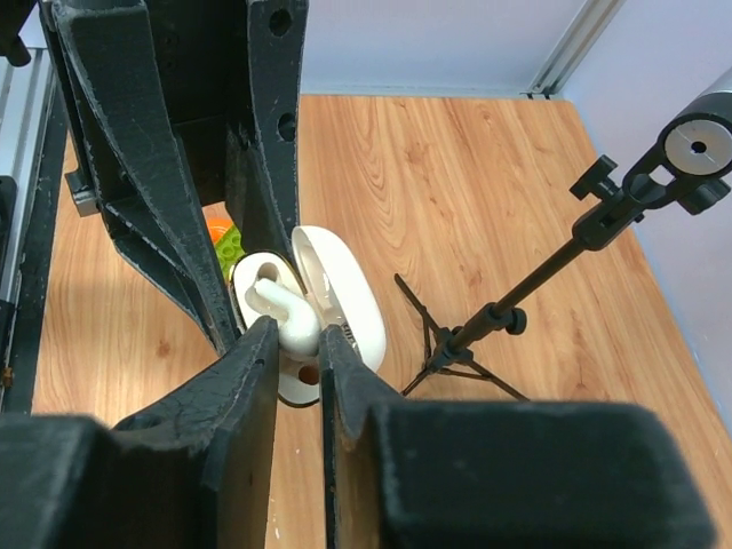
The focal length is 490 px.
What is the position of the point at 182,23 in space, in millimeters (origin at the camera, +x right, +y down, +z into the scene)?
(-54, -74, 138)

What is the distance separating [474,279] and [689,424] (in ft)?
0.90

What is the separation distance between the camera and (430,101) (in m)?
0.71

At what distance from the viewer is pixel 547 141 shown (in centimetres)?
72.1

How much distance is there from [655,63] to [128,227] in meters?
0.69

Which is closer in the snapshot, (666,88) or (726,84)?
(726,84)

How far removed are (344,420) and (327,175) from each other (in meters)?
0.55

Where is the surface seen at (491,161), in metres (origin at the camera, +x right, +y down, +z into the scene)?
(0.167, -0.152, 0.679)

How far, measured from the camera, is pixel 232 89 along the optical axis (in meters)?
0.16

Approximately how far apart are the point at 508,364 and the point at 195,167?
0.45 m

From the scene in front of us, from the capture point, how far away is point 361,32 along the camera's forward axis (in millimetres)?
671

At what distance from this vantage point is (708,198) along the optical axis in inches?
8.82

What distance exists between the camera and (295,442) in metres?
0.46

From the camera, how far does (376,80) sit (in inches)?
29.52

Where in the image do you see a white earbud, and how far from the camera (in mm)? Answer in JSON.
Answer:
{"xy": [300, 329], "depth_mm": 143}

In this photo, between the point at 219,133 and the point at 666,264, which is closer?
the point at 219,133

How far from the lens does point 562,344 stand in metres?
0.57
